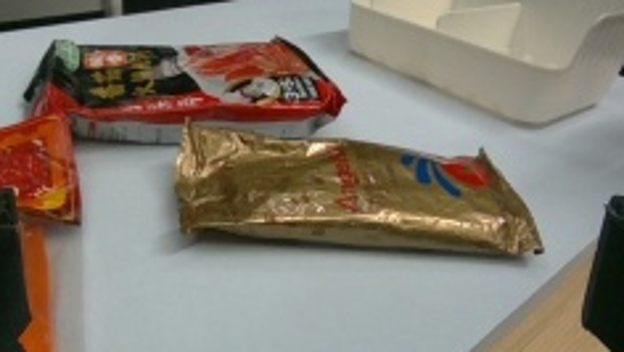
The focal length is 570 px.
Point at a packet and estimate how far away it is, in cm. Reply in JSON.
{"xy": [334, 191], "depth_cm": 29.9}
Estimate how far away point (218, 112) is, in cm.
37.1
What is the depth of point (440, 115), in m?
0.463
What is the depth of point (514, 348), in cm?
27.5
